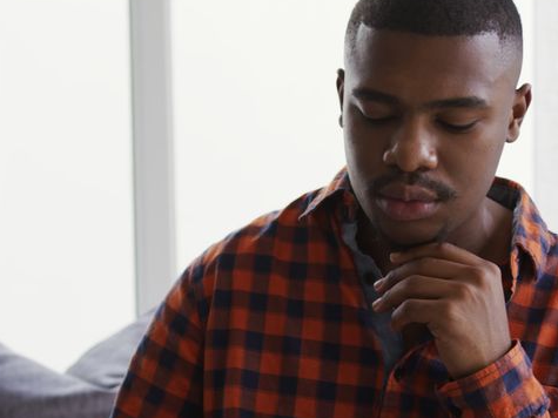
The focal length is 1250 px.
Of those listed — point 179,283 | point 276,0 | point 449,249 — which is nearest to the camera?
point 449,249

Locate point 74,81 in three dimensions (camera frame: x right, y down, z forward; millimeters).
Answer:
(-414, -259, 2602)

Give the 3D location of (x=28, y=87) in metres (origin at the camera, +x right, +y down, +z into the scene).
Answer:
(-0.50, -0.24, 2.58)

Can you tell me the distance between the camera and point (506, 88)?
114cm

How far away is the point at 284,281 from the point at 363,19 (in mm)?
282

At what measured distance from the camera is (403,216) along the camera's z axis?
110 cm

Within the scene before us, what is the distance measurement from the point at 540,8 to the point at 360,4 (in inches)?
53.0

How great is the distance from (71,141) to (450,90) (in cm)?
163

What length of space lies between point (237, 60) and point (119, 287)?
54 centimetres

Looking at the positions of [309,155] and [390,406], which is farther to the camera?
[309,155]

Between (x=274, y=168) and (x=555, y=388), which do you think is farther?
(x=274, y=168)

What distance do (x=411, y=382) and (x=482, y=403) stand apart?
173 mm

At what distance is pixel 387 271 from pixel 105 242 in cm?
149

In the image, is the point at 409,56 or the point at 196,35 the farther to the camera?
the point at 196,35

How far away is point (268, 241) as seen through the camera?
1287mm

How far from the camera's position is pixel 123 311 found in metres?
2.69

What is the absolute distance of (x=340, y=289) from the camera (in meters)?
1.25

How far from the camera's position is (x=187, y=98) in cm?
261

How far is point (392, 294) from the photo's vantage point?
3.41 feet

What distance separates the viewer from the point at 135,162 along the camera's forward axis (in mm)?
2595

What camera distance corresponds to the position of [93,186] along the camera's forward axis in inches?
104

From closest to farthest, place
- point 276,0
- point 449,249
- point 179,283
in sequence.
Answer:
point 449,249 < point 179,283 < point 276,0

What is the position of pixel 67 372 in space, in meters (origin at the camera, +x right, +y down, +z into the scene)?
(-0.36, 0.28, 2.16)
